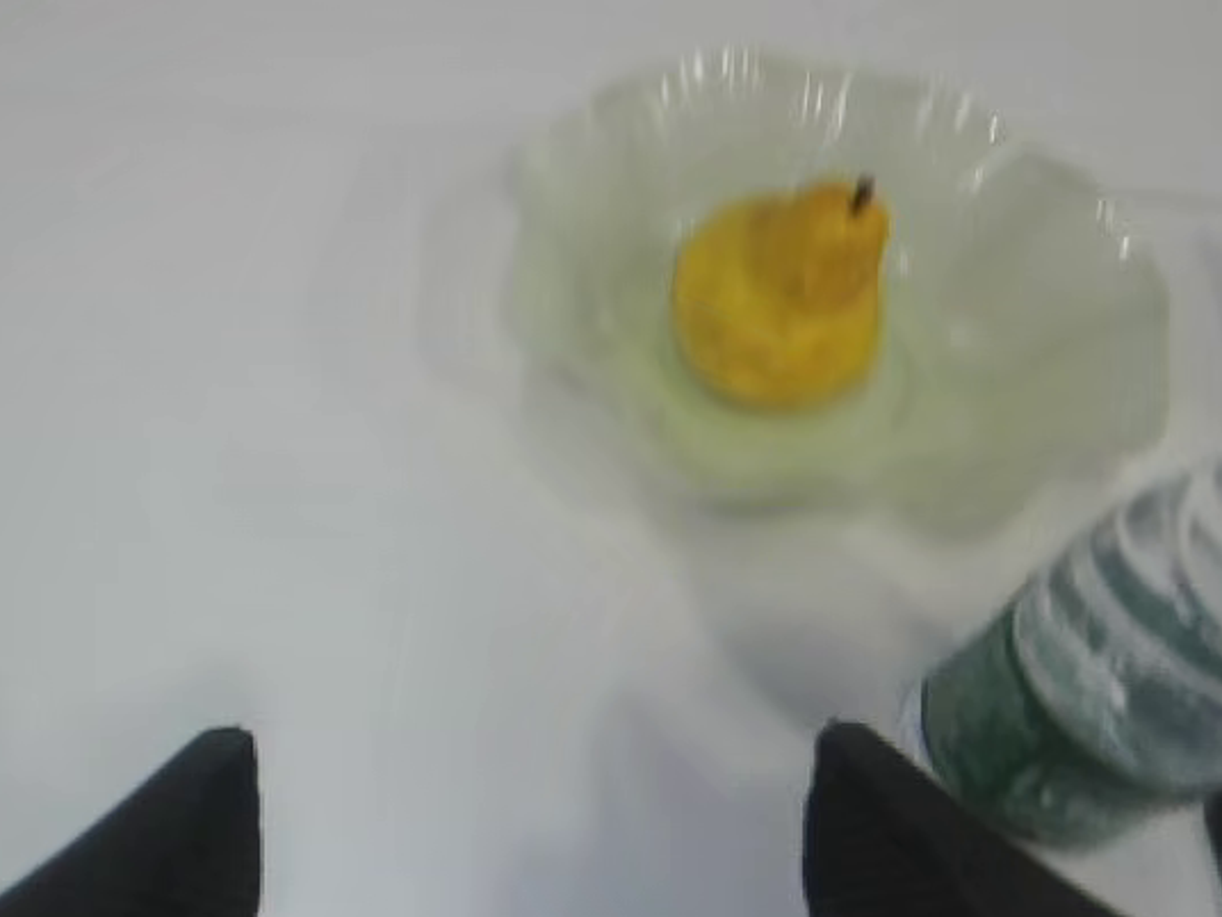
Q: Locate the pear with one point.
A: (780, 295)
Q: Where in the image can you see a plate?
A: (1061, 299)
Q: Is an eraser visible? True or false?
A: False
